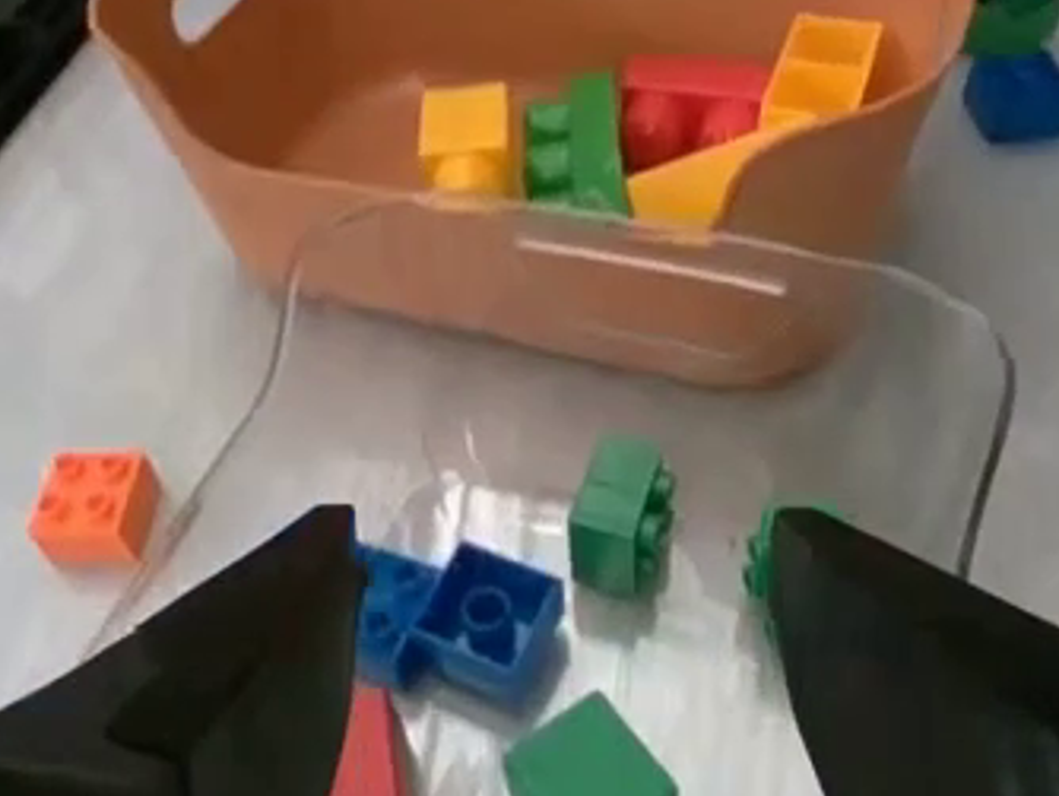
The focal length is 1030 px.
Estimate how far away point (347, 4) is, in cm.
47.1
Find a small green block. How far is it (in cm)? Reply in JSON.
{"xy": [591, 781], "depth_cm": 23.8}
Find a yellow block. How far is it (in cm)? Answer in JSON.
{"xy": [464, 112], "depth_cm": 37.3}
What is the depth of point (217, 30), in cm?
41.9
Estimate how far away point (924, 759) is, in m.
0.075
